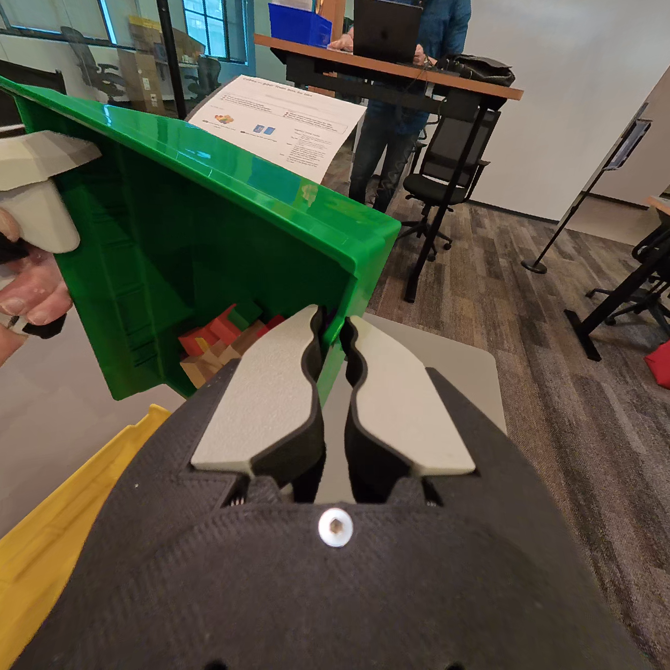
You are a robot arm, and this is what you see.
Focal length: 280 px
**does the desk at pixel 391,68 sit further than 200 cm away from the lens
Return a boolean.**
False

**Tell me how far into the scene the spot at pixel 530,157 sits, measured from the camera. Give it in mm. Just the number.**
3559

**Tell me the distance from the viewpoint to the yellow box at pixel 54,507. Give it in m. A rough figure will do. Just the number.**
0.29

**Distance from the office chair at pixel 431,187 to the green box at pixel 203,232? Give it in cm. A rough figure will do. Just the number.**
261

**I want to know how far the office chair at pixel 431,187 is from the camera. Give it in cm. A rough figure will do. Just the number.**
238

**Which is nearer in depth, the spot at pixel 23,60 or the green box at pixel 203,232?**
green box at pixel 203,232

